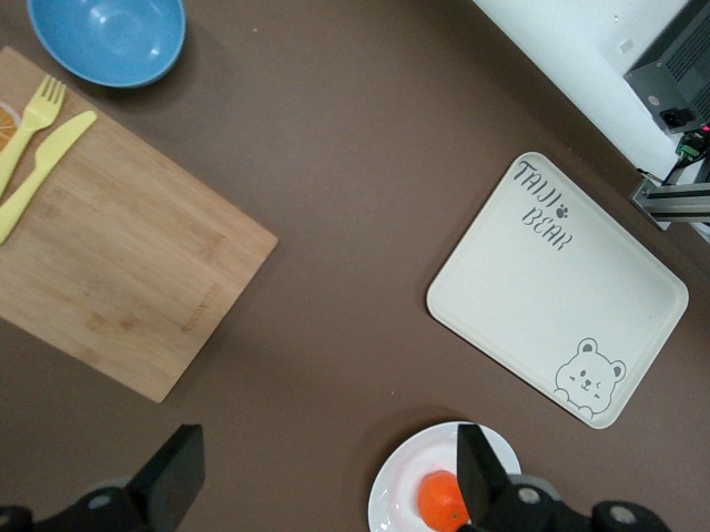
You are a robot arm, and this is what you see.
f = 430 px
In the wrist view, how should the gripper be shifted to sit in line with the wooden cutting board @ (127, 261) in inches? Round it. Digits only. Positive means left and up.
Answer:
10, 2
By how much should the gripper move forward to bring its tips level with the wooden cutting board @ (127, 261) in inches? Round it. Digits only.
Answer:
12
